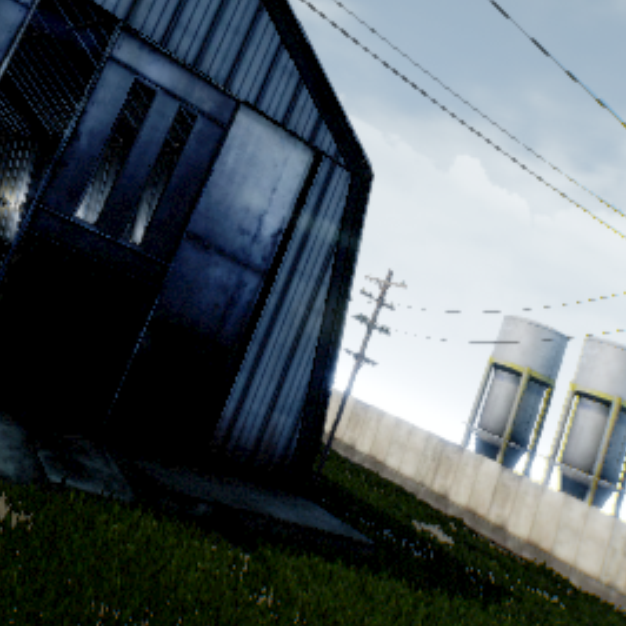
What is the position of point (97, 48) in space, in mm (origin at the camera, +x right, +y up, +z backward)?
(-10123, 12441, -32862)

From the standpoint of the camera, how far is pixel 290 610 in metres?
16.4

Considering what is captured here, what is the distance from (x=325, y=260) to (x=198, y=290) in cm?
513

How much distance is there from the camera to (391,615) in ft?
66.5

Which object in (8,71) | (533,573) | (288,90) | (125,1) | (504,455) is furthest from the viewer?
(504,455)

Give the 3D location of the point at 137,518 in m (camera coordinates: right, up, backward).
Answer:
(-3.83, -4.18, -17.03)

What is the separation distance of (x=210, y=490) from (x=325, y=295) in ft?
25.8

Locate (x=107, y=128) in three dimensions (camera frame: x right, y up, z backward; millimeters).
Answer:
(-5607, 5030, -19452)

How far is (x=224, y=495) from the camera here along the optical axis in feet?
71.7

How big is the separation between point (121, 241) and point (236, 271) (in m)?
4.30

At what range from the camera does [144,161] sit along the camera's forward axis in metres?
20.5

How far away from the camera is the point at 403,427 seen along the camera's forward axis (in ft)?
164

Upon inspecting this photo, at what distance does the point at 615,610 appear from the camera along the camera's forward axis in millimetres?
39129

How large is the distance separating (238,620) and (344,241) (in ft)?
46.4

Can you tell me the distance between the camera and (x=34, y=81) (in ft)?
138

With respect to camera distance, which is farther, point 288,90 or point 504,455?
point 504,455

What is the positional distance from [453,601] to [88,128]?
16.6 metres

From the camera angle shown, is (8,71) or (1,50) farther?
(8,71)

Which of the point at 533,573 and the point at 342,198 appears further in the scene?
the point at 533,573

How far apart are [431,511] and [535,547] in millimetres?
5106

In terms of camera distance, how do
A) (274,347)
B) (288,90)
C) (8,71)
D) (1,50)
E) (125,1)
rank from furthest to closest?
(8,71)
(274,347)
(288,90)
(125,1)
(1,50)

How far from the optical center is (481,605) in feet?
86.2

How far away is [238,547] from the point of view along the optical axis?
1846cm
